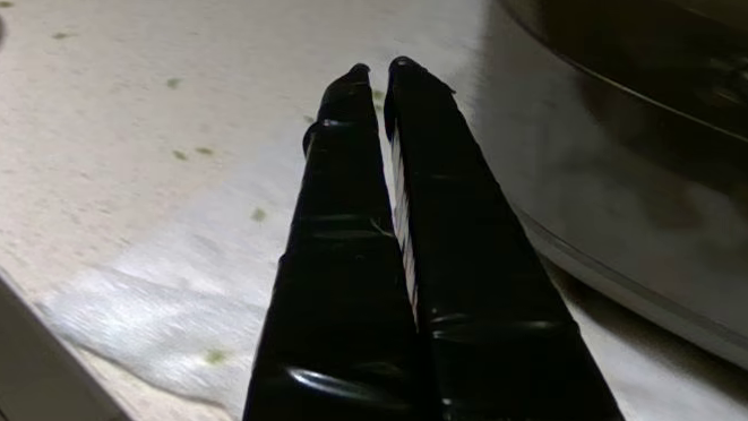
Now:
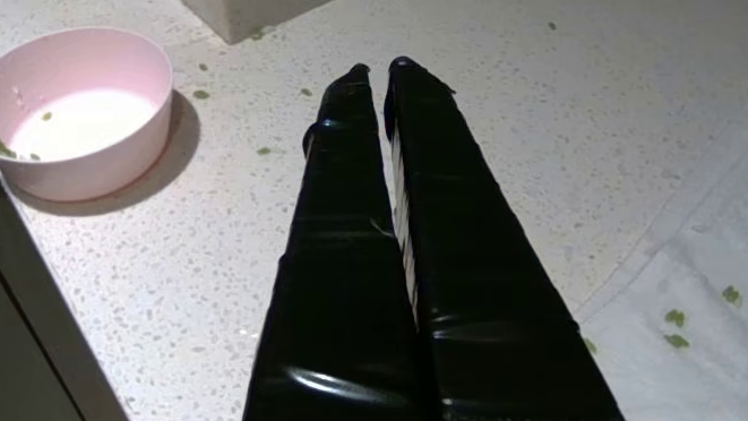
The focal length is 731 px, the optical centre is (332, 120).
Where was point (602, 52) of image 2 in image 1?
out of view
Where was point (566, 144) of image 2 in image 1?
[307, 0]
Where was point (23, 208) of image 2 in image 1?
out of view
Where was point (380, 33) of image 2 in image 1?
out of view
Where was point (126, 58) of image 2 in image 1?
out of view
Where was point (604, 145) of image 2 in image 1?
out of view
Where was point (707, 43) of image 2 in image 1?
out of view
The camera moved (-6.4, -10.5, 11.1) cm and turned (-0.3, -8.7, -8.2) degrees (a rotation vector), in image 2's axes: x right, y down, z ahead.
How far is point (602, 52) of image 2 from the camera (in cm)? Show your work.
Same point in image 1: out of view, so can't triangulate
Depth by eye ~ 50.8 cm
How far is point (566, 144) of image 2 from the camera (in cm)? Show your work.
Same point in image 1: (307, 0)
Lens distortion: small
Corrected for the turn = (307, 0) rotated by (0.3, 8.7, 8.2) degrees = (436, 1)
Parallax in y = 1 - 144 = -143 px
Pixels from centre = 1 - 120 = -119 px
Depth = (focal length * move down - pixels from centre * move ahead) / parallax = (731 * (-10.5) - (-119) * 11.1) / (-143) = (-7675.5 - (-1320.9)) / (-143) = -6354.6 / (-143) = 44.4 cm
